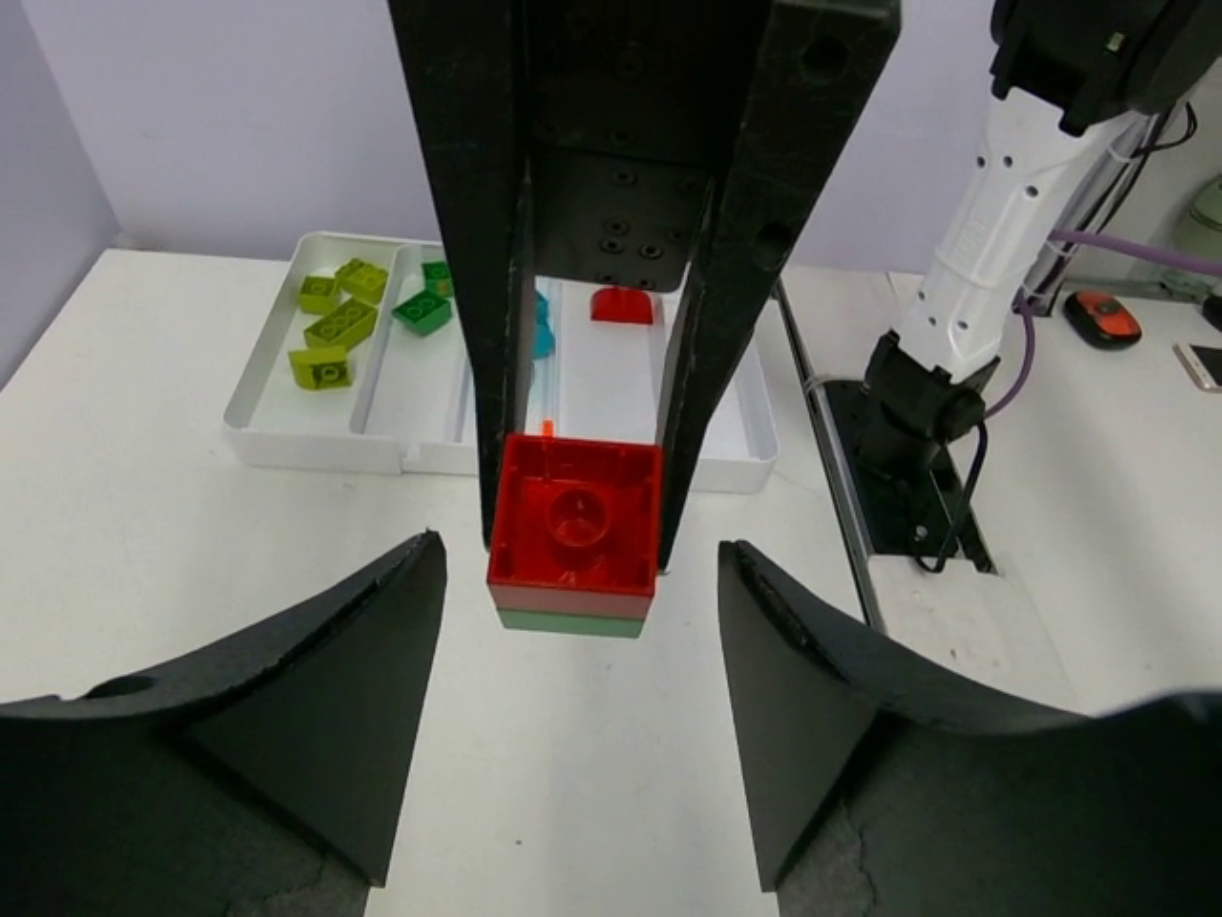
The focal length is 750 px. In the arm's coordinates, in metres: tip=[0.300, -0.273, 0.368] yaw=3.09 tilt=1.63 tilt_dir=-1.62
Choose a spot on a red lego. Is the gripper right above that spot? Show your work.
Red lego: at (575, 533)
Spot straight below the gripper: (578, 552)
Gap right in the image: about -0.001 m
Gap up in the image: about 0.003 m
Image right, in the arm's axes = (cos(yaw), sin(yaw)) = (cos(3.09), sin(3.09)) = (-0.999, 0.052)
Image up, in the arm's axes = (-sin(yaw), cos(yaw)) = (-0.052, -0.999)
Move = gap right * image right + gap up * image up = -0.001 * (-0.999, 0.052) + 0.003 * (-0.052, -0.999) = (0.001, -0.003) m
Target = tip + move = (0.300, -0.273) + (0.001, -0.003) = (0.301, -0.276) m
Distance to move = sqrt(0.001^2 + (-0.003)^2) = 0.003 m
Lined up (within 0.02 m)? 0.003 < 0.02, so yes
